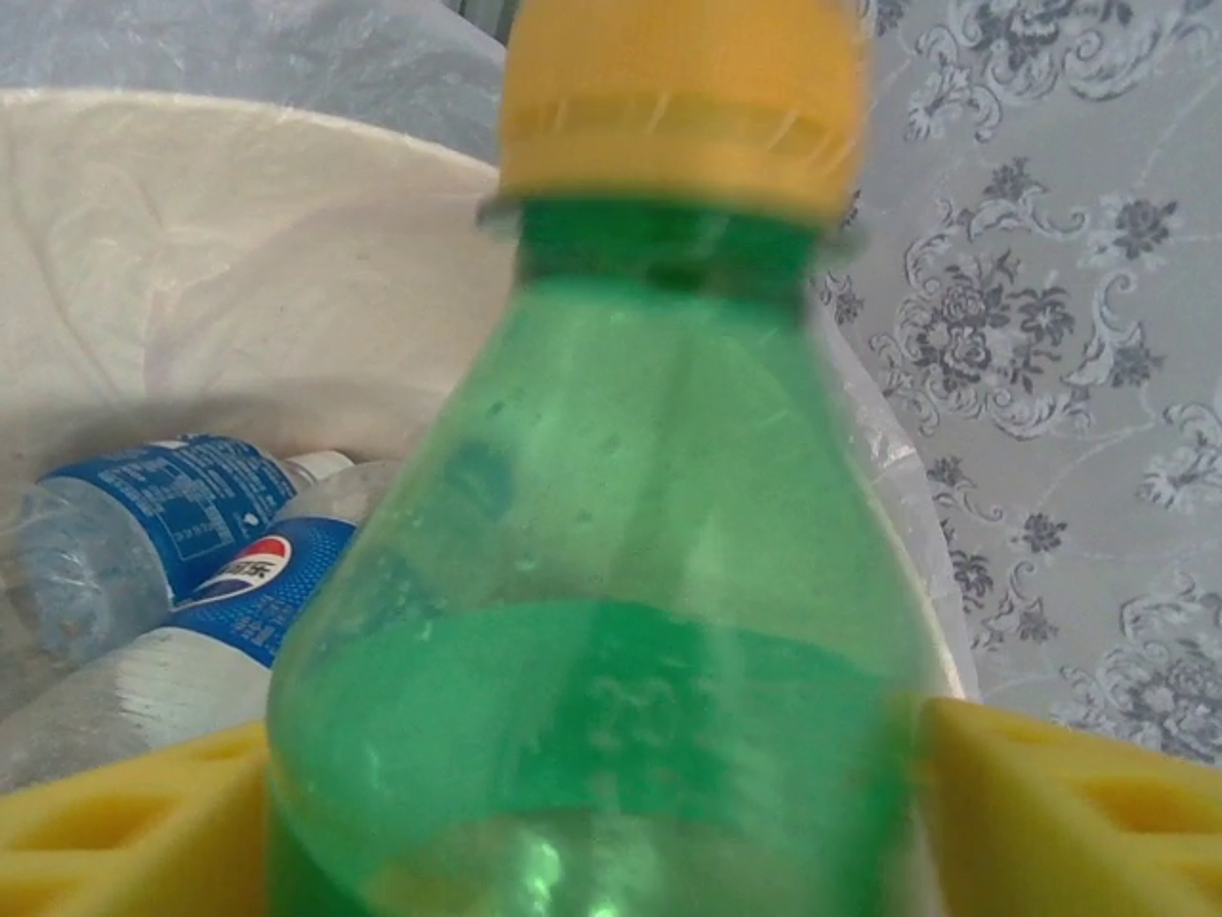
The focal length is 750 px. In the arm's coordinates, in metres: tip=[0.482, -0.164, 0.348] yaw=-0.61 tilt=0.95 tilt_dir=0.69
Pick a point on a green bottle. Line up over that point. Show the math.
Green bottle: at (600, 677)
Where the gripper would land: (621, 741)
Offset right in the picture ≈ -0.011 m
Offset up in the picture ≈ 0.003 m
Picture right, in the arm's axes = (cos(yaw), sin(yaw)) = (cos(-0.61), sin(-0.61)) = (0.820, -0.573)
Picture up, in the arm's axes = (-sin(yaw), cos(yaw)) = (0.573, 0.820)
Move = offset right × picture right + offset up × picture up = -0.011 × (0.820, -0.573) + 0.003 × (0.573, 0.820) = (-0.007, 0.009) m
Goal = tip + move = (0.482, -0.164) + (-0.007, 0.009) = (0.475, -0.155) m
Length of the move = √((-0.007)² + 0.009²) = 0.011 m
Lined up already (within 0.02 m)? 0.011 < 0.02, so yes
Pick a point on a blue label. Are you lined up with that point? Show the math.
Blue label: at (249, 606)
Where the gripper would land: (621, 741)
Offset right in the picture ≈ -0.055 m
Offset up in the picture ≈ 0.033 m
Picture right, in the arm's axes = (cos(yaw), sin(yaw)) = (cos(-0.61), sin(-0.61)) = (0.820, -0.573)
Picture up, in the arm's axes = (-sin(yaw), cos(yaw)) = (0.573, 0.820)
Move = offset right × picture right + offset up × picture up = -0.055 × (0.820, -0.573) + 0.033 × (0.573, 0.820) = (-0.026, 0.059) m
Goal = tip + move = (0.482, -0.164) + (-0.026, 0.059) = (0.456, -0.105) m
Length of the move = √((-0.026)² + 0.059²) = 0.064 m
Lined up (within 0.02 m)? 0.064 ≥ 0.02, so no
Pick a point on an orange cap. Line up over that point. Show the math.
Orange cap: at (728, 104)
Where the gripper would land: (621, 741)
Offset right in the picture ≈ -0.001 m
Offset up in the picture ≈ 0.068 m
Picture right, in the arm's axes = (cos(yaw), sin(yaw)) = (cos(-0.61), sin(-0.61)) = (0.820, -0.573)
Picture up, in the arm's axes = (-sin(yaw), cos(yaw)) = (0.573, 0.820)
Move = offset right × picture right + offset up × picture up = -0.001 × (0.820, -0.573) + 0.068 × (0.573, 0.820) = (0.038, 0.056) m
Goal = tip + move = (0.482, -0.164) + (0.038, 0.056) = (0.520, -0.108) m
Length of the move = √(0.038² + 0.056²) = 0.068 m
Lined up already (within 0.02 m)? 0.068 ≥ 0.02, so no
